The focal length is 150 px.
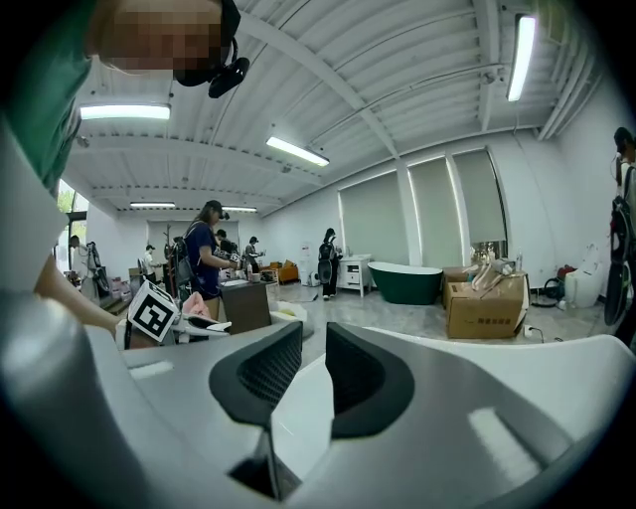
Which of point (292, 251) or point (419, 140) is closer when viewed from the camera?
point (419, 140)

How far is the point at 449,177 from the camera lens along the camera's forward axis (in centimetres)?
210.8

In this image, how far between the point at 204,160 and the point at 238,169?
2.613 ft

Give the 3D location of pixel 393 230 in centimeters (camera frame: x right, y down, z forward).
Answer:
(157.0, -36.0, 286.9)

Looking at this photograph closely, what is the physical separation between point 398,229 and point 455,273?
1431 mm

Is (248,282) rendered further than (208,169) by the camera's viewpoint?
No

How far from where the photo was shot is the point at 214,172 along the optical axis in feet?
9.53

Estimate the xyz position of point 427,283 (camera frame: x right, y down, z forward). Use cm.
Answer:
(157.6, 51.0, 181.2)

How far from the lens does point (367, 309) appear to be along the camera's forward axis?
2.13 m

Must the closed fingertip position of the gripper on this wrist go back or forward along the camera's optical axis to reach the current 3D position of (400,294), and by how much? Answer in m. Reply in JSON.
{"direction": "forward", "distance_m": 1.960}

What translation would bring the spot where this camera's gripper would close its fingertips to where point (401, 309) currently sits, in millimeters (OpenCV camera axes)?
(1239, 837, 1795)

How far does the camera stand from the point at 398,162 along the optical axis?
2.65 m

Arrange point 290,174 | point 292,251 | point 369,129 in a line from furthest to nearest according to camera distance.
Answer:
point 292,251 → point 290,174 → point 369,129

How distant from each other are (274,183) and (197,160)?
6.589 ft

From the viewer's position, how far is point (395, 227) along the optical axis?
2.84 m

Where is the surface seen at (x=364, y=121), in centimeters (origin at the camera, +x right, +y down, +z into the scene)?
(79.9, -209.9, 201.0)

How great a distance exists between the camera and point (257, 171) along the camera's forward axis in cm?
321.0

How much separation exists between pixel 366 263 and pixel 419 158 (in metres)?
2.38

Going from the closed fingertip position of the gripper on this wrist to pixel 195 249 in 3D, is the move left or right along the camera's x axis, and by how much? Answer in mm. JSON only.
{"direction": "left", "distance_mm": 1097}

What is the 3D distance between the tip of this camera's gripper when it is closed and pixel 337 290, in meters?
3.27

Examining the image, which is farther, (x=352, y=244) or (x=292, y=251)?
(x=292, y=251)

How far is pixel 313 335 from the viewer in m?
1.68

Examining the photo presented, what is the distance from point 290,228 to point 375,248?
267.6 cm

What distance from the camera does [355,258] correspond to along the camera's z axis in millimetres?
2809

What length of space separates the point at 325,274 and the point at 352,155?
2608mm

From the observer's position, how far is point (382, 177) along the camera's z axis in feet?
9.66

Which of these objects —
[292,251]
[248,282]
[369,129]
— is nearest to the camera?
[248,282]
